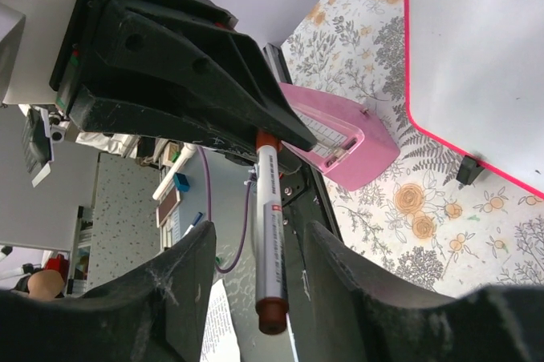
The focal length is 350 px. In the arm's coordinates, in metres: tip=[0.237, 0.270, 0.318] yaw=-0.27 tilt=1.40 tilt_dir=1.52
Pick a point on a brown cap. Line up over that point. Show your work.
Brown cap: at (274, 306)
Spot straight below the gripper: (516, 284)
Error right in the image ≈ 0.028 m (measured parallel to the ground, though from here the point appears left of the landing spot)
Error up in the image ≈ -0.036 m
Image right, in the arm's axes = (cos(yaw), sin(yaw)) = (cos(-0.27), sin(-0.27)) = (0.964, -0.267)
Image up, in the arm's axes = (-sin(yaw), cos(yaw)) = (0.267, 0.964)
Move = error right × image right + error up × image up = 0.028 × (0.964, -0.267) + (-0.036) × (0.267, 0.964) = (0.017, -0.042) m
Target = tip + move = (0.237, 0.270) + (0.017, -0.042) = (0.254, 0.228) m
Distance to move = √(0.017² + (-0.042)²) = 0.045 m
Lined up before the move (within 0.02 m)? 0.045 ≥ 0.02, so no
